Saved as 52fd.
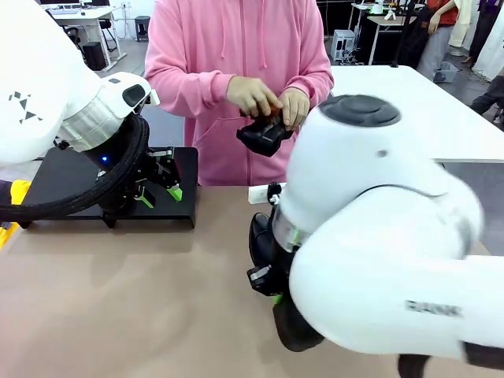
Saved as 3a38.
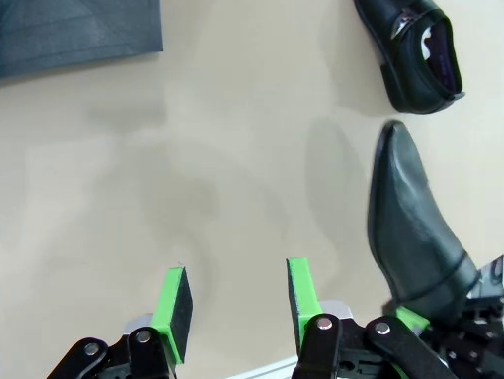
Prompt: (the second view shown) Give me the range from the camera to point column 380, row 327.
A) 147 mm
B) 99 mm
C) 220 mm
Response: B

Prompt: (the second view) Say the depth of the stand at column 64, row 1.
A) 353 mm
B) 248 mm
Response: B

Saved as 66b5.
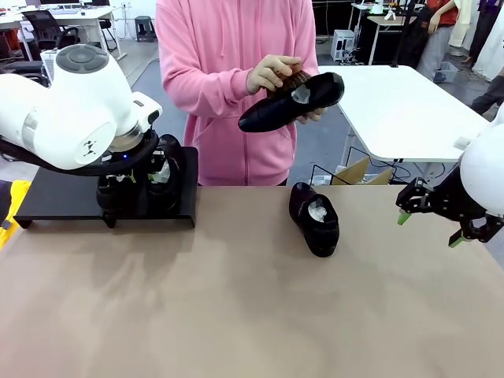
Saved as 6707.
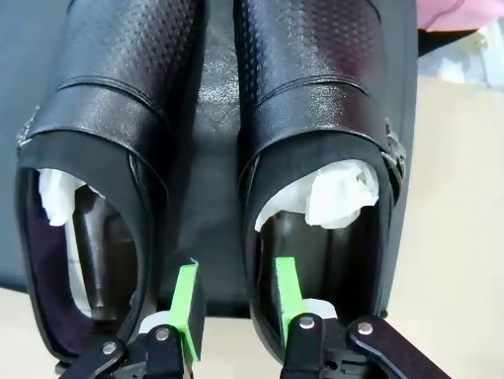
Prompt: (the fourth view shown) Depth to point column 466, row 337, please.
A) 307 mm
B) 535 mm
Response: A

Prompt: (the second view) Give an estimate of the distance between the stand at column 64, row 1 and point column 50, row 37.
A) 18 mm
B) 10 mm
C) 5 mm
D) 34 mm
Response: D

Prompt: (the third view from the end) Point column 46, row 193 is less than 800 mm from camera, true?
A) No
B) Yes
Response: B

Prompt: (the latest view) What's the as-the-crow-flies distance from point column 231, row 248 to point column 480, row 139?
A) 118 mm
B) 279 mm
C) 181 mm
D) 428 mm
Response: B

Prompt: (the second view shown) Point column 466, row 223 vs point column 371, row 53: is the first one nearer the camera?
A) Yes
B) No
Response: B

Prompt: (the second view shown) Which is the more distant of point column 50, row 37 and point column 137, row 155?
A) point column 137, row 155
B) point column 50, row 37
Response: A

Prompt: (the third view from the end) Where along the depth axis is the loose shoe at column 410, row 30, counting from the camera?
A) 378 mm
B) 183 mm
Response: A

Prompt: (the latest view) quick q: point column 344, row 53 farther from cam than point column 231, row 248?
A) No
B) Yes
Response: A

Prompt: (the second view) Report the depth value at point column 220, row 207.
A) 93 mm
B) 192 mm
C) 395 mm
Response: C

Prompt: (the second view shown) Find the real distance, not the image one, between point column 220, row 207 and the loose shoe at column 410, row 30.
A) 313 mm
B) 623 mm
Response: A

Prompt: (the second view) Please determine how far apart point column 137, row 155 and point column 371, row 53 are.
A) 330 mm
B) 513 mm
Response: A

